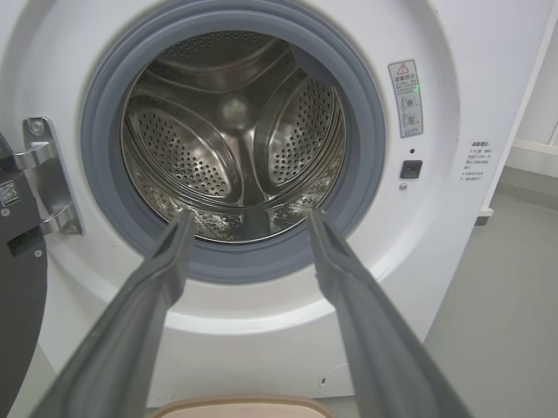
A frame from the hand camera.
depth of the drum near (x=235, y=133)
68.2 centimeters.
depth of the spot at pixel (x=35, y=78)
25.3 centimeters.
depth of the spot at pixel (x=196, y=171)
72.6 centimeters.
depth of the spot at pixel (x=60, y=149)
28.9 centimeters.
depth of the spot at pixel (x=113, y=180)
31.6 centimeters.
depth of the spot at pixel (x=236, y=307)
43.1 centimeters.
